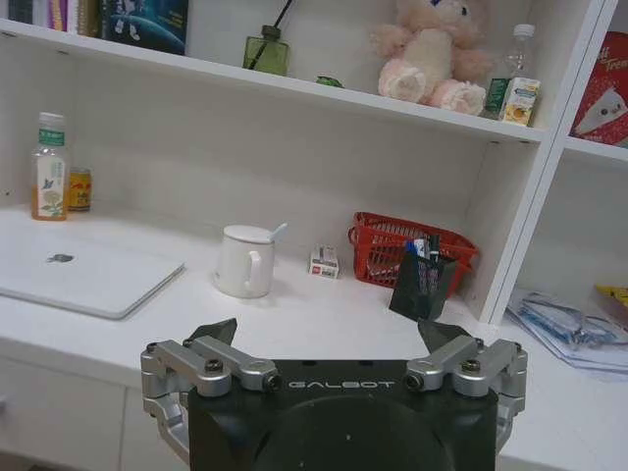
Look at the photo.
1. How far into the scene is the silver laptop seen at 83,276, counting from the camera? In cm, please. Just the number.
51.7
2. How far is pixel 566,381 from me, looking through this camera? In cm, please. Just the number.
53.7
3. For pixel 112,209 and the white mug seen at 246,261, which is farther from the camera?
pixel 112,209
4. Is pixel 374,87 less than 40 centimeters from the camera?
nope
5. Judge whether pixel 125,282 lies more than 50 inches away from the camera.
nope
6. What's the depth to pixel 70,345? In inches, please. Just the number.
15.3
